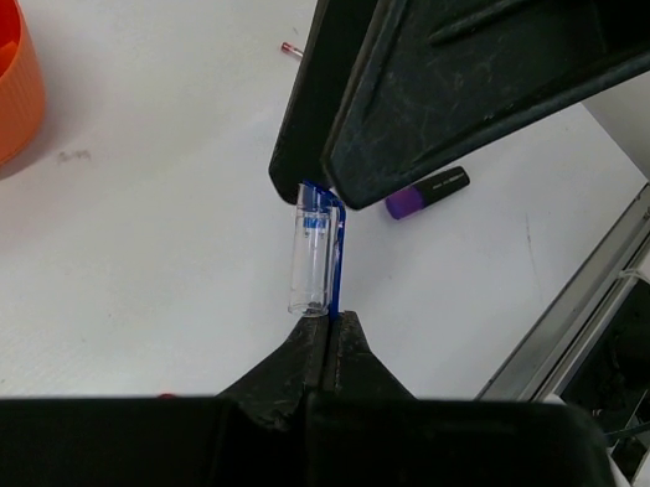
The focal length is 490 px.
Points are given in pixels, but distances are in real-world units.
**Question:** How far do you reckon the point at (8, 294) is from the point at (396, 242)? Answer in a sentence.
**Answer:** The segment joining the point at (8, 294) and the point at (396, 242) has a length of 32.2 cm.

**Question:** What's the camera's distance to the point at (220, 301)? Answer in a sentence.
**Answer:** Relative to the camera, the point at (220, 301) sits at a depth of 40.4 cm.

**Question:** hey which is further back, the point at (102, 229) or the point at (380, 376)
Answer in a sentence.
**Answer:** Of the point at (102, 229) and the point at (380, 376), the more remote from the camera is the point at (102, 229).

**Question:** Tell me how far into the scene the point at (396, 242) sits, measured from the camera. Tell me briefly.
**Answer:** The point at (396, 242) is at a depth of 47.5 cm.

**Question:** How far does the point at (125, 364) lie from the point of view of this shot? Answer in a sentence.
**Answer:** The range from the camera to the point at (125, 364) is 36.6 cm.

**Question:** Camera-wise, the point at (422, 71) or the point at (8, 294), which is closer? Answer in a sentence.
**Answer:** Looking at the point at (422, 71) and the point at (8, 294), what sits nearer the lens is the point at (422, 71).

